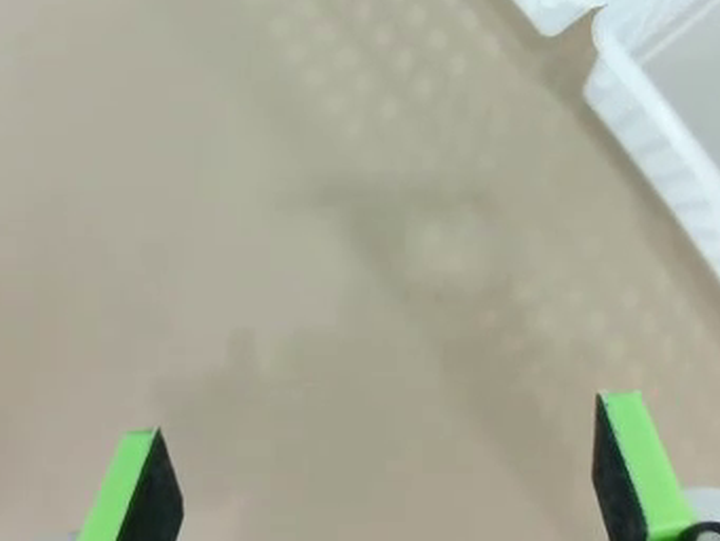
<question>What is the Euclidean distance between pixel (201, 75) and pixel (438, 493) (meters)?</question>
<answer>Around 0.180 m.</answer>
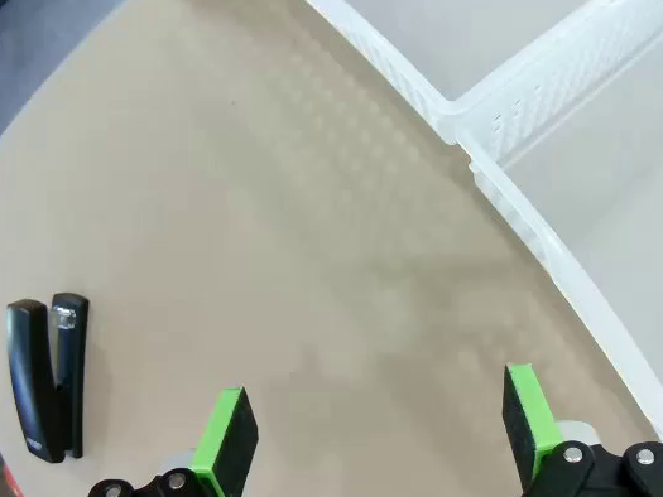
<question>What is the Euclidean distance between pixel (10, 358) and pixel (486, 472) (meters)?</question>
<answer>Around 0.299 m.</answer>
